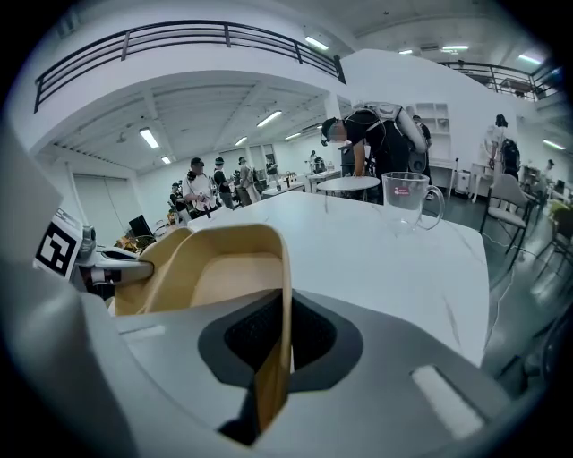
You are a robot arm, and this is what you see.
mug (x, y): (406, 200)
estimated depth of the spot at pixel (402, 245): 0.2 m
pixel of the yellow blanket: no yellow blanket in view
